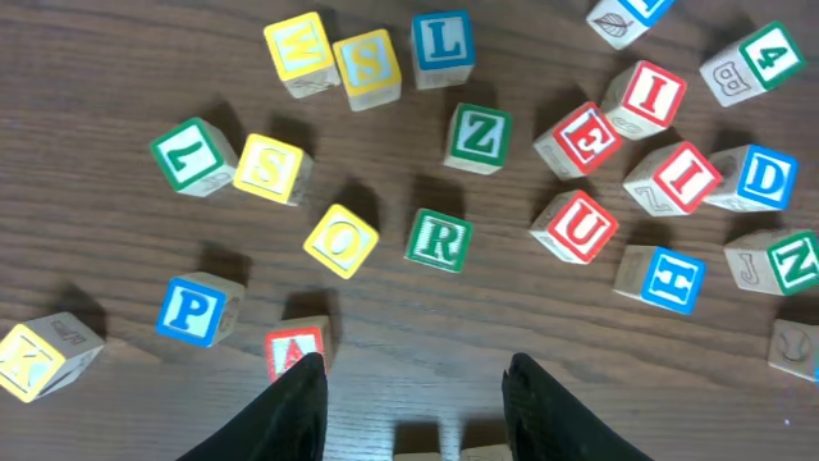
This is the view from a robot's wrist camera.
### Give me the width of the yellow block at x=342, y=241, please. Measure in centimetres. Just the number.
3

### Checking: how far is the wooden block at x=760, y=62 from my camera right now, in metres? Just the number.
0.23

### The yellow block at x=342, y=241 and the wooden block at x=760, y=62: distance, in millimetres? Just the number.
251

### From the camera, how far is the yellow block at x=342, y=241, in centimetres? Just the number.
22

